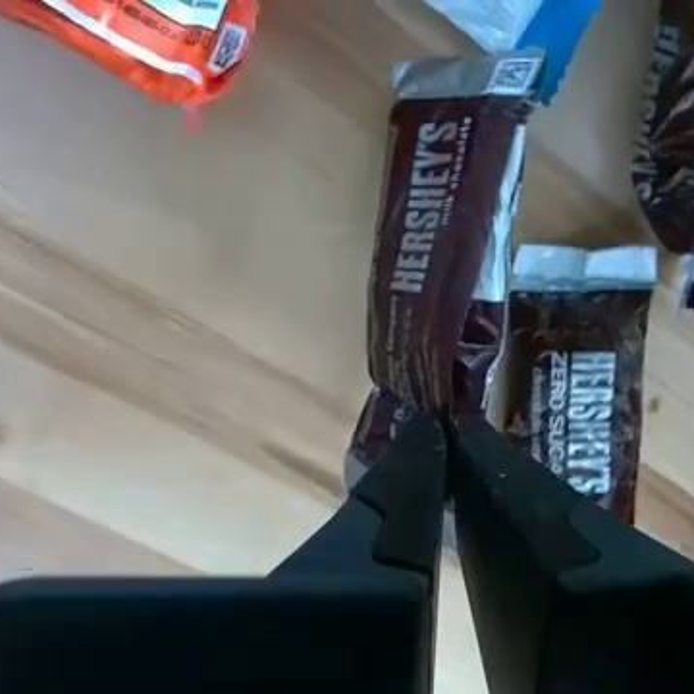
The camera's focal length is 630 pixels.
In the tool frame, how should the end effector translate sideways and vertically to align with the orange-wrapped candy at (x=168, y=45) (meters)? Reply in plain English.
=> The in-plane displacement from the gripper axis to the orange-wrapped candy at (x=168, y=45) amounts to 0.048 meters to the left and 0.065 meters up.
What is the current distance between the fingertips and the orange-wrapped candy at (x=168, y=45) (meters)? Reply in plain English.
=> Straight-line range from the fingertips to the orange-wrapped candy at (x=168, y=45): 0.082 meters.
